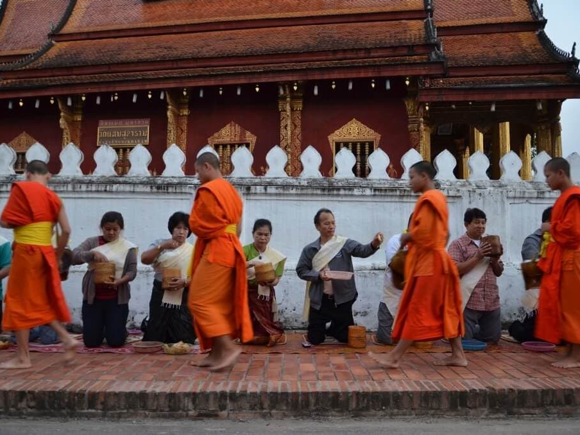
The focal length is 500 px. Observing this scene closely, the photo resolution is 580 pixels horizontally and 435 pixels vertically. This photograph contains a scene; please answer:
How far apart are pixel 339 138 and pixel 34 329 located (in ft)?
24.6

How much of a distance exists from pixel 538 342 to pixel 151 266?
4.02 m

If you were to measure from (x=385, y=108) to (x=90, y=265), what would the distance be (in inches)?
309

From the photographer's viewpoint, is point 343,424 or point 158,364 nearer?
point 343,424

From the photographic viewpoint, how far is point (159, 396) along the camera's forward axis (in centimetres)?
306

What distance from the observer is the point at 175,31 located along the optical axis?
41.4 feet

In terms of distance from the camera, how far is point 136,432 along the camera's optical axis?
2800mm

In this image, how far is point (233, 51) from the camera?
1099 cm

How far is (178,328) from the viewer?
465 centimetres

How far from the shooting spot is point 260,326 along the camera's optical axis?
4687mm

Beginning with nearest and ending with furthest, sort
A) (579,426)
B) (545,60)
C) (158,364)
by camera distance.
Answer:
(579,426)
(158,364)
(545,60)

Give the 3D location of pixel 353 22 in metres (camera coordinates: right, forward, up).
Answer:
(1.48, 11.70, 4.58)

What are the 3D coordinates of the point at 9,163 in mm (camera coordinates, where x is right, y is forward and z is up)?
(-3312, 5946, 632)

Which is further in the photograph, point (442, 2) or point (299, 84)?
point (442, 2)

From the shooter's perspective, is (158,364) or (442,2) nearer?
(158,364)

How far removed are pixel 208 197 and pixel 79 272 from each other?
2850 mm

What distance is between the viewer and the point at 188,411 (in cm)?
304

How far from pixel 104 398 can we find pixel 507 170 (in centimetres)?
477

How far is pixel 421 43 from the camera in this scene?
10.0m

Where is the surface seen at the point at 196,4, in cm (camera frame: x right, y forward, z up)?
(-255, 1360, 579)

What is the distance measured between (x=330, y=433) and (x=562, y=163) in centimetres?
277

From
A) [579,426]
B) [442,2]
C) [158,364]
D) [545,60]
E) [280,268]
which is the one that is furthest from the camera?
[442,2]

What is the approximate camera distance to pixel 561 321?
3.74 meters
